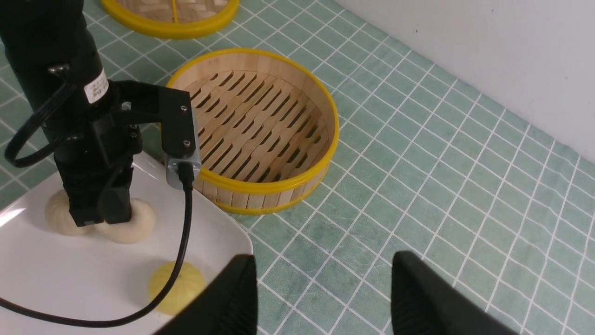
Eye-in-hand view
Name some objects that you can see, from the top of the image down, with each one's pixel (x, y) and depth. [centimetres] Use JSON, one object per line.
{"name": "round bamboo steamer basket", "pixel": [267, 129], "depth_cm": 57.1}
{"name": "white tray", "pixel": [90, 276], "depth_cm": 44.4}

